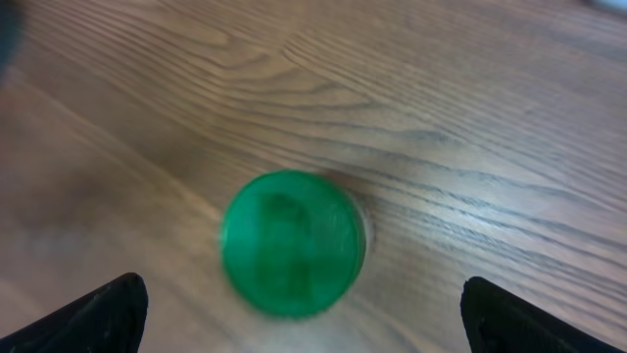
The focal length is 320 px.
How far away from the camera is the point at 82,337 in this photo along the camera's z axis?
0.067 meters

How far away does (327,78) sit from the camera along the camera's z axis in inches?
9.35

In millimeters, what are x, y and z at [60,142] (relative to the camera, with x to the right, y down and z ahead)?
(-236, -30, 296)

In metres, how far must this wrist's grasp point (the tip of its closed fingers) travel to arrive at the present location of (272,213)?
0.055

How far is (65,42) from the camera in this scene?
0.311 m

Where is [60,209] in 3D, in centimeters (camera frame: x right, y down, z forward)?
(-22.8, 3.1, 28.6)

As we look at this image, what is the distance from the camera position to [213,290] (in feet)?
0.785

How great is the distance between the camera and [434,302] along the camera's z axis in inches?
7.91

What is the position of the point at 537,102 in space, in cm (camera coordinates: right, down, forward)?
(14.4, -4.6, 20.0)

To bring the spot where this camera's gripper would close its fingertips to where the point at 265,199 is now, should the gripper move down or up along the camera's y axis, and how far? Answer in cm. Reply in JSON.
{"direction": "up", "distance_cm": 2.4}

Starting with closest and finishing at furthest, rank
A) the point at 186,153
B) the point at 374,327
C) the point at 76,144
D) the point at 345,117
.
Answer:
the point at 374,327
the point at 345,117
the point at 186,153
the point at 76,144

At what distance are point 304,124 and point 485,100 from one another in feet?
0.407

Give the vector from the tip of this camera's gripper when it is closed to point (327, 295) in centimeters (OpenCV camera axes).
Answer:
(0.7, 1.6, 3.8)

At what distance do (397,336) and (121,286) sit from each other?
17.8 centimetres

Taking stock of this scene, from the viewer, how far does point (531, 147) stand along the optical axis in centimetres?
19.8

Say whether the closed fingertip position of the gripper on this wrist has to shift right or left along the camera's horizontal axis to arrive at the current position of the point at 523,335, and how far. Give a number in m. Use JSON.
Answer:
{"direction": "right", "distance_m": 0.048}

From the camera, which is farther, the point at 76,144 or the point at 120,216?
the point at 76,144

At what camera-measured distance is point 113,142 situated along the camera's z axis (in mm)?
280

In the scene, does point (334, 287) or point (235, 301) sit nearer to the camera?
point (334, 287)

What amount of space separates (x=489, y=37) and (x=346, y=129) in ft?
0.372

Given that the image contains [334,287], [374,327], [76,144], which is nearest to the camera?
[334,287]

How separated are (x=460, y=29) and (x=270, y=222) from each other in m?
0.187

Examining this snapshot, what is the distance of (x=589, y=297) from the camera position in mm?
181

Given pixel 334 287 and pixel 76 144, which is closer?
pixel 334 287

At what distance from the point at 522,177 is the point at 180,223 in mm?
246

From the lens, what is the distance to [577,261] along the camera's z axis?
18.5 cm

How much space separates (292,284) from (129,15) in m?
0.299
